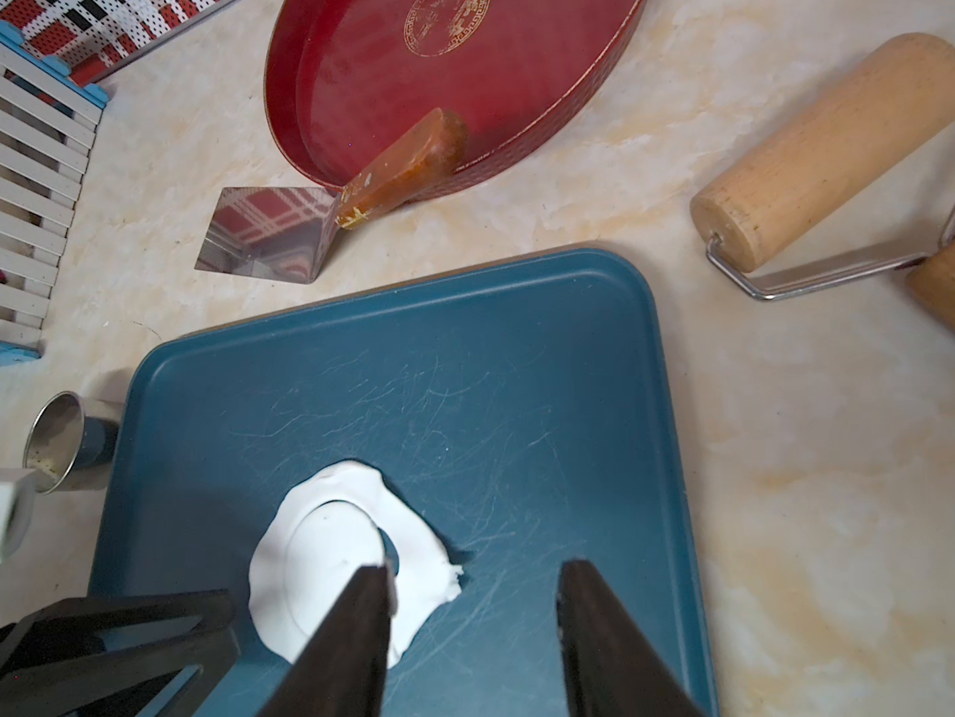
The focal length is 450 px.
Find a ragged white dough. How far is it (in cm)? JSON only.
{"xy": [323, 540], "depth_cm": 24.2}
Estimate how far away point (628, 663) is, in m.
0.069
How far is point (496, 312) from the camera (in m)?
0.246
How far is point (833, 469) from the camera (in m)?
0.175
